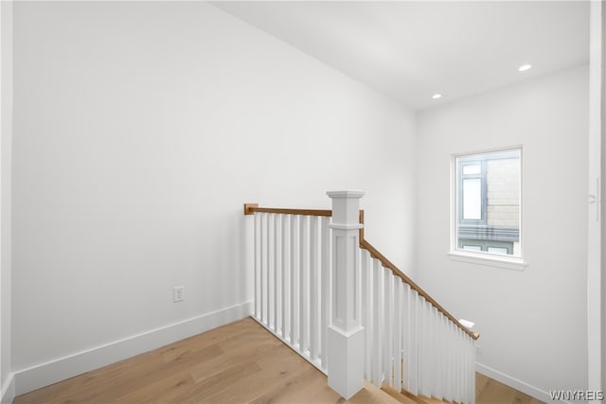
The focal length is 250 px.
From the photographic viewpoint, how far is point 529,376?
121 inches

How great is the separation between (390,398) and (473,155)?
365 centimetres

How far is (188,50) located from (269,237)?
150cm

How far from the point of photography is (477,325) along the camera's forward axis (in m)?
3.51

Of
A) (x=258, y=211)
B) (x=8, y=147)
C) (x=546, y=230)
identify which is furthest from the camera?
(x=546, y=230)

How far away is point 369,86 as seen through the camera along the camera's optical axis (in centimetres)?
335

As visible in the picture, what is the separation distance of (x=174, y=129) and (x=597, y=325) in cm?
219

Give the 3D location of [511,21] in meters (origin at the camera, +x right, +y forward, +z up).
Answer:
(1.77, 2.13, 1.53)

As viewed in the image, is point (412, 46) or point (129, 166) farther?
point (412, 46)

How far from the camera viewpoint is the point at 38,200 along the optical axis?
133cm

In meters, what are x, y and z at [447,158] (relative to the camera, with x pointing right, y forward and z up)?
(2.21, 3.85, 0.67)

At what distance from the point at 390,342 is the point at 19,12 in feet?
9.15

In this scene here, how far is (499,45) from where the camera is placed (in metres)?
2.46

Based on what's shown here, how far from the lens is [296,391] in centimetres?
129

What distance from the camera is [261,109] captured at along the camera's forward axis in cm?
223

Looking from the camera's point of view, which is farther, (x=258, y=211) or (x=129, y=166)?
(x=258, y=211)

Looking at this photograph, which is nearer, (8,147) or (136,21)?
(8,147)

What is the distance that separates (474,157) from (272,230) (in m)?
3.37

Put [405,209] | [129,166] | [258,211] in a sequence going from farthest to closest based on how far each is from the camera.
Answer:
[405,209], [258,211], [129,166]

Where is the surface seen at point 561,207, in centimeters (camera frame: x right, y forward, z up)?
(298, 290, -7)

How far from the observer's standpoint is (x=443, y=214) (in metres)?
3.89

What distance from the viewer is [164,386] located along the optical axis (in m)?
1.33

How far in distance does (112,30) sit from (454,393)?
3.85 metres
